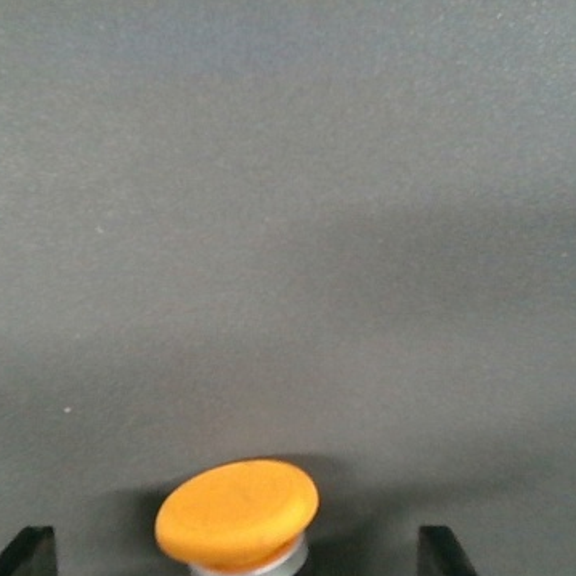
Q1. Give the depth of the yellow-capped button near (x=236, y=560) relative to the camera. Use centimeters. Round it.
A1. 14 cm

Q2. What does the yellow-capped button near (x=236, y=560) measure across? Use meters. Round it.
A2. 0.04 m

